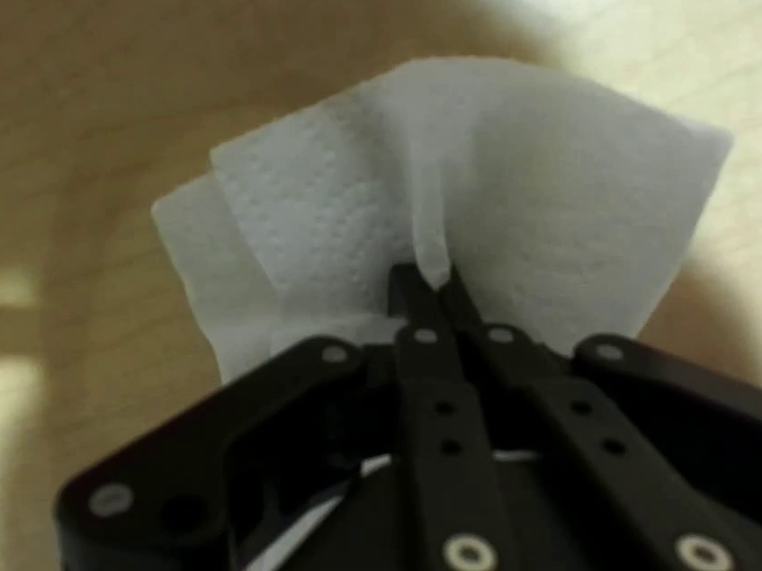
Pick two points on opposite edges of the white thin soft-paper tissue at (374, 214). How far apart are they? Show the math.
Actual size ≈ 13.8 cm
Opposite edges: (160, 233), (712, 186)
Apparent size = √((712 − 160)² + (233 − 186)²) = 554 px
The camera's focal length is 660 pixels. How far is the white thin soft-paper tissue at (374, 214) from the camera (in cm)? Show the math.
Depth = focal length × actual size ÷ apparent size = 660 × 13.8 ÷ 554 = 16.4 cm
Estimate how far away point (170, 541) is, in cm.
8.7
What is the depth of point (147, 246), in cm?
17.4
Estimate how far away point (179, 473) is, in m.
0.091
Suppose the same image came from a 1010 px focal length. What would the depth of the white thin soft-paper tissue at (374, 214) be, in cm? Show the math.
Depth = focal length × actual size ÷ apparent size = 1010 × 13.8 ÷ 554 = 25.2 cm
